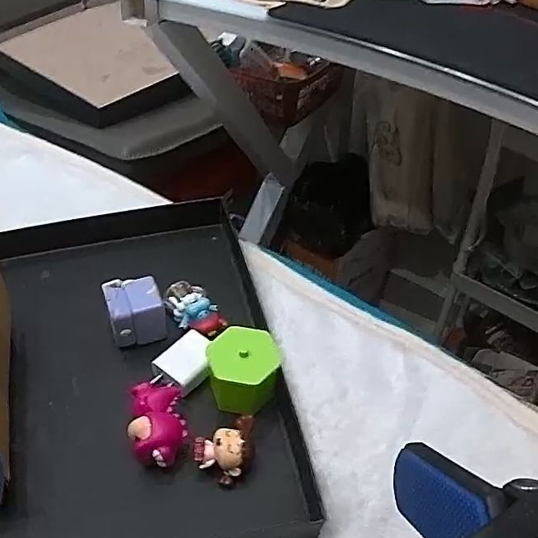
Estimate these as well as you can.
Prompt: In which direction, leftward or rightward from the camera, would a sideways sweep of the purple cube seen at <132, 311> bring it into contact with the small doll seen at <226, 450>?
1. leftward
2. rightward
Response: 2

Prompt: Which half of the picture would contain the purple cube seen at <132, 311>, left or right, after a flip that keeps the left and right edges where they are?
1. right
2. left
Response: 2

